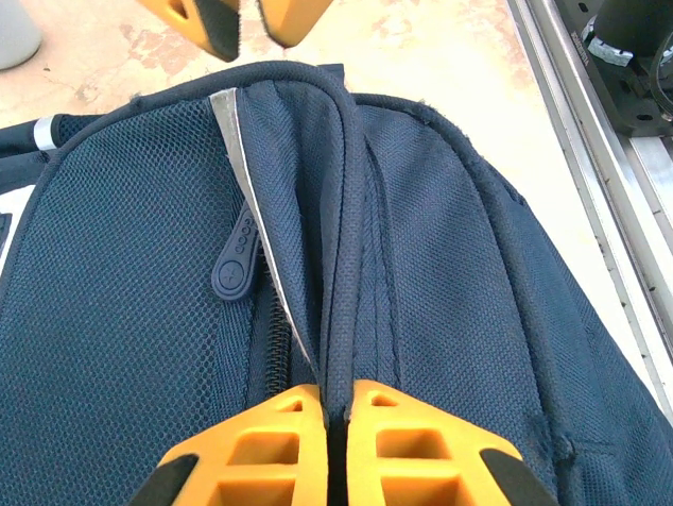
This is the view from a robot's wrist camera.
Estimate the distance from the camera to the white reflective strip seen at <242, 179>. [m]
Approx. 0.110m.
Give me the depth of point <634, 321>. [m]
Approx. 0.237m.
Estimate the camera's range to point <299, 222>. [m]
Approx. 0.104m.
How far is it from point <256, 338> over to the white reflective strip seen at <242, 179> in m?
Approx. 0.044m.
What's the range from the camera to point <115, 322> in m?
Approx. 0.132m.
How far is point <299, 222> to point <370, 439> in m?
Approx. 0.054m.
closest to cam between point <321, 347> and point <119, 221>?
Point <321, 347>.
